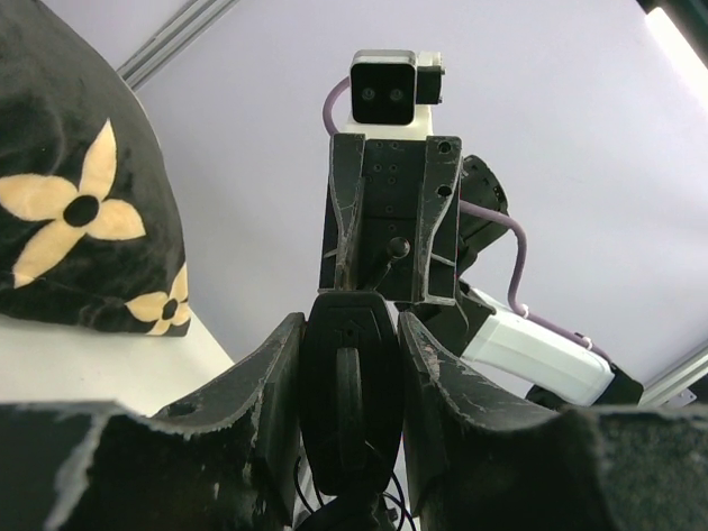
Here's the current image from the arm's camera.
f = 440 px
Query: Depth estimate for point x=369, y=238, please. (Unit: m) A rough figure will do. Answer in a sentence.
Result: Point x=369, y=238 sits 0.27m from the camera.
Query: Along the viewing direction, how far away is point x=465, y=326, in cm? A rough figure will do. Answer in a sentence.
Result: The camera sees point x=465, y=326 at a depth of 36cm.
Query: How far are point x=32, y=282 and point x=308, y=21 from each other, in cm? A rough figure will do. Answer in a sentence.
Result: Taking depth into account, point x=32, y=282 and point x=308, y=21 are 62cm apart.
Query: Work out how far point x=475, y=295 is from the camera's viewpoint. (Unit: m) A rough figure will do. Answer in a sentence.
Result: In camera coordinates, point x=475, y=295 has a depth of 0.39m.
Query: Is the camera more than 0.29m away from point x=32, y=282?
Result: Yep.
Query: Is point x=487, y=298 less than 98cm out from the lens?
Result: Yep.
